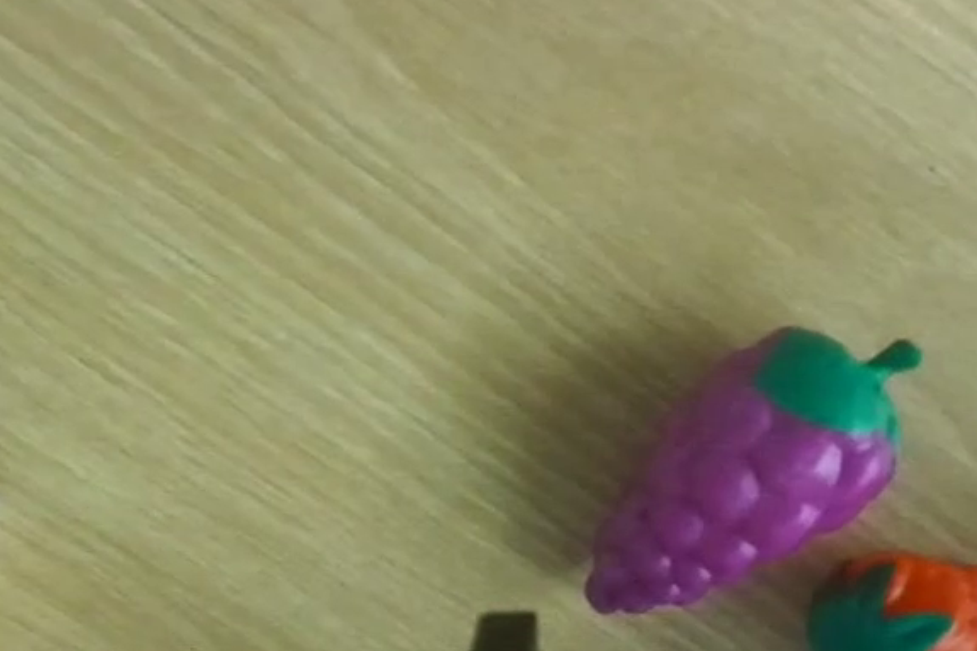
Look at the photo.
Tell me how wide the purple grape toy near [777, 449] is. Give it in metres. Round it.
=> 0.04 metres
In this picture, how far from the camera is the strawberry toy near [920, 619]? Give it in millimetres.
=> 250 millimetres
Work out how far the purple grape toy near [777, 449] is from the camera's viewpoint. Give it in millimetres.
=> 238 millimetres
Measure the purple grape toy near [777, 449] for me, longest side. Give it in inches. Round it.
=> 3 inches
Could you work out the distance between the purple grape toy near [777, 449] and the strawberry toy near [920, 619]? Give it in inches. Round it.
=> 2 inches
